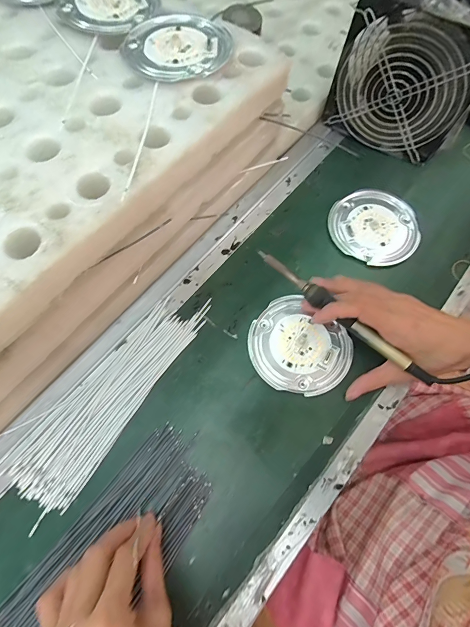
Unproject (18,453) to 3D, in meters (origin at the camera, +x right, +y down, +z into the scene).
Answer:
(-0.204, 0.132, 0.306)

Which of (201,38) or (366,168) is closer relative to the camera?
(201,38)

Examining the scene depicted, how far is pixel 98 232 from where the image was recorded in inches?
9.69

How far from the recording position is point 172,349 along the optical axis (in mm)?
339

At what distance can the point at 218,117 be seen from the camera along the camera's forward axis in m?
0.29

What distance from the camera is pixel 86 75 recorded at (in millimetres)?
304

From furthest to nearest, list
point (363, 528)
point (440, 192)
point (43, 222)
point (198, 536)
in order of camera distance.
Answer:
point (440, 192) > point (363, 528) > point (198, 536) > point (43, 222)

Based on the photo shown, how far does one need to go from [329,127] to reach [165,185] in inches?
11.66

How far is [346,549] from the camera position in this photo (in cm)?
36.2

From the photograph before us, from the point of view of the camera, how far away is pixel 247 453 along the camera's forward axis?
0.31 metres

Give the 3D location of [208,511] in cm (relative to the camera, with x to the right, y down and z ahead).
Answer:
(-2.3, 17.7, 29.1)

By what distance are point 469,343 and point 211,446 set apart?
0.847ft

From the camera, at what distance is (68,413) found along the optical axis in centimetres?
31.6

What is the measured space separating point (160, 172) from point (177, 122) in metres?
0.06

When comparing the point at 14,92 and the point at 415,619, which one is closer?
the point at 415,619

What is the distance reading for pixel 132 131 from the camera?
0.28m

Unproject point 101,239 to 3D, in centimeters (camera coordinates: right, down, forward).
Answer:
(-10.4, -5.7, 25.1)

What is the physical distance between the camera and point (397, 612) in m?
0.26

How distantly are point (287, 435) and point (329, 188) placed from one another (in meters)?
0.31

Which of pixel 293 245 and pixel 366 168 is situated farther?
pixel 366 168

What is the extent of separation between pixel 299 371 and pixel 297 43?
0.49 m

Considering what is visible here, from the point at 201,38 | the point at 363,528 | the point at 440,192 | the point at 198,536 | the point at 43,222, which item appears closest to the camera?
the point at 43,222

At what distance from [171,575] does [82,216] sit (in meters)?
0.30
